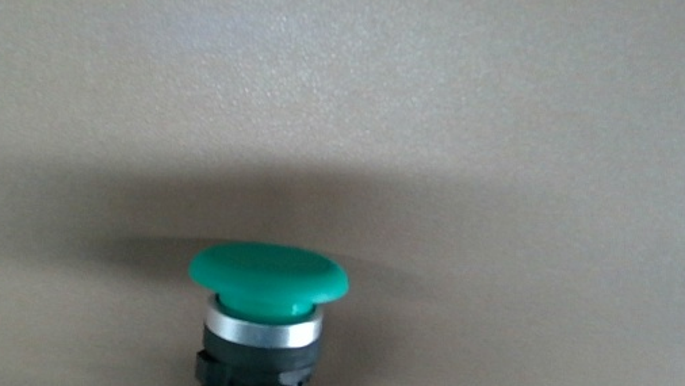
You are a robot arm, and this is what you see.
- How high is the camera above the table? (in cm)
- 14.3 centimetres
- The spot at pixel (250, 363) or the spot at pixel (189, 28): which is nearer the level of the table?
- The spot at pixel (189, 28)
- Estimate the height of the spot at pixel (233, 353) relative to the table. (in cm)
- 2.7 centimetres
